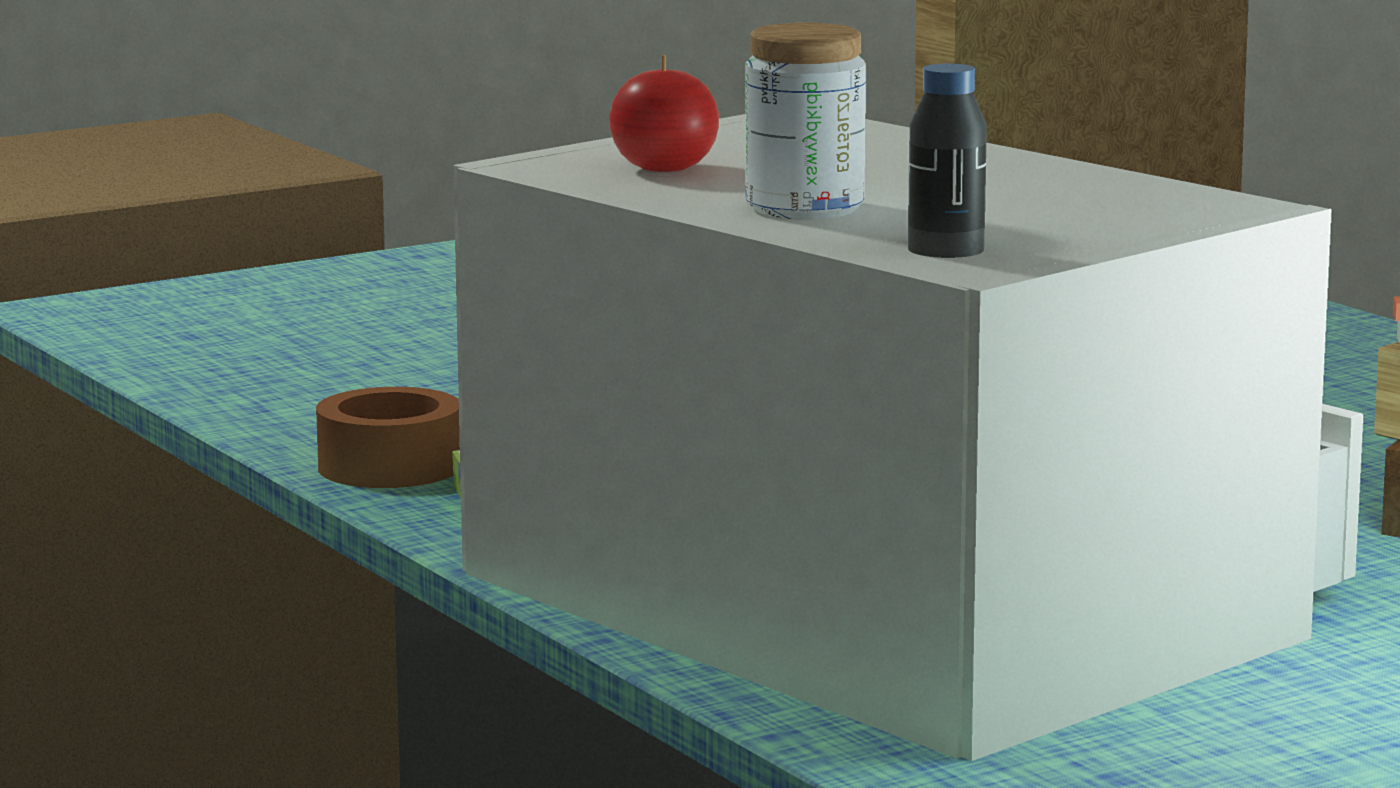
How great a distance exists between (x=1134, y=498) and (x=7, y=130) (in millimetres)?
4819

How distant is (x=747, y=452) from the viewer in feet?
6.877

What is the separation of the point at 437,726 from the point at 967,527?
2.600m

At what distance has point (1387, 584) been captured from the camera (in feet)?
7.576

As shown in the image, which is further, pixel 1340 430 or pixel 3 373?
pixel 3 373

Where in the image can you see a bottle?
(947, 166)

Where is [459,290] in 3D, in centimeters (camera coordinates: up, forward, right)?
(6.9, 229.0, -16.0)

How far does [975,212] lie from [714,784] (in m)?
2.370

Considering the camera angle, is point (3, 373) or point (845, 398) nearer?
point (845, 398)

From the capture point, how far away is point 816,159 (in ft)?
6.869

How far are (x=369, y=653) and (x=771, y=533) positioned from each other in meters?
1.820

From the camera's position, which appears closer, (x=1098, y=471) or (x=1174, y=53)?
(x=1098, y=471)

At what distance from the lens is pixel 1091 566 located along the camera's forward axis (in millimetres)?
2041

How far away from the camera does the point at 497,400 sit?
227.5cm

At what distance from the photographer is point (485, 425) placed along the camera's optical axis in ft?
7.514

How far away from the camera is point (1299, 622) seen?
2.193 metres

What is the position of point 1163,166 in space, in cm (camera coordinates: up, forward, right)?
(23.8, 358.8, 48.4)

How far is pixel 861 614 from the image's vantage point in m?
2.046
